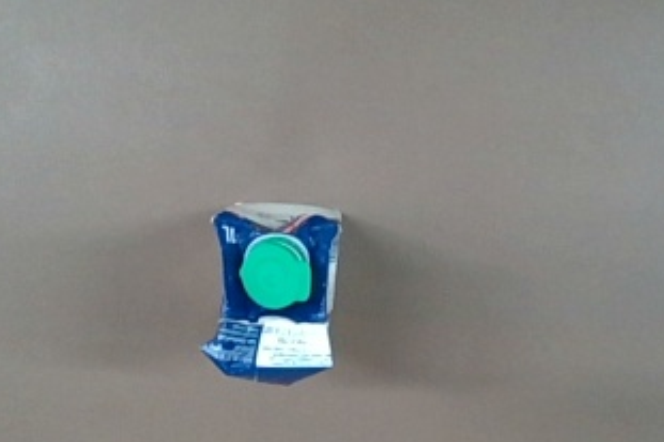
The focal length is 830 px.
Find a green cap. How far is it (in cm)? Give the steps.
Pixel: (276, 270)
Opposite edges: (275, 233), (275, 308)
Apparent span = 308 - 233 = 75 px
Real span ≈ 3.4 cm
Depth = focal length × real span / apparent span = 830 × 3.4 / 75 = 37.6 cm
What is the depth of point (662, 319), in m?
0.581
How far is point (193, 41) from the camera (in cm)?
56.3
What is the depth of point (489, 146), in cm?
56.9
